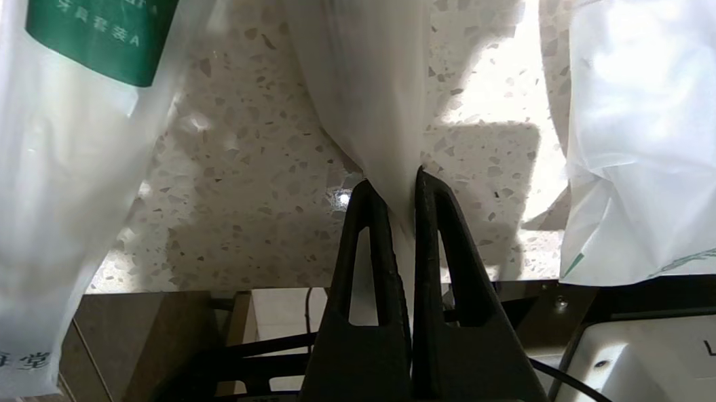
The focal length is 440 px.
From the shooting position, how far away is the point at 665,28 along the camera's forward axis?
0.335ft

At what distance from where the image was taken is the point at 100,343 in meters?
0.683

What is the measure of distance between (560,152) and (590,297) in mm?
249

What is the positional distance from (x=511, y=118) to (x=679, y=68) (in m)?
0.041

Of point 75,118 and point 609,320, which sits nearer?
point 75,118

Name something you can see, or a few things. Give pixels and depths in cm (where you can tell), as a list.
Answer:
- green label (107, 24): 9.1 cm
- speckled counter (241, 185): 13.0 cm
- flat white sachet (655, 131)
- long clear-wrapped packet (363, 64)

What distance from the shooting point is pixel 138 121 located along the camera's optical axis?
0.109 metres

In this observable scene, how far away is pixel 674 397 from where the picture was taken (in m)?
0.267

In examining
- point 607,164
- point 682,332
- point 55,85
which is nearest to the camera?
point 55,85

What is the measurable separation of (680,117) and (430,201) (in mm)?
67

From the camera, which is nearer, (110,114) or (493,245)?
(110,114)

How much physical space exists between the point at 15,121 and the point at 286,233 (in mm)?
74

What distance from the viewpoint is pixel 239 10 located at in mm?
103

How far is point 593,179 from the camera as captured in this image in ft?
0.414

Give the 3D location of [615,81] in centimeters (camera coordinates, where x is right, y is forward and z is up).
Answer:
(6.4, 10.9, 3.0)

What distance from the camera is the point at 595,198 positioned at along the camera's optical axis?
0.127 m

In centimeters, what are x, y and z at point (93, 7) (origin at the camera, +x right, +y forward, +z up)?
(-5.3, 8.9, 3.9)

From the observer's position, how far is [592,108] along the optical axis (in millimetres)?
114
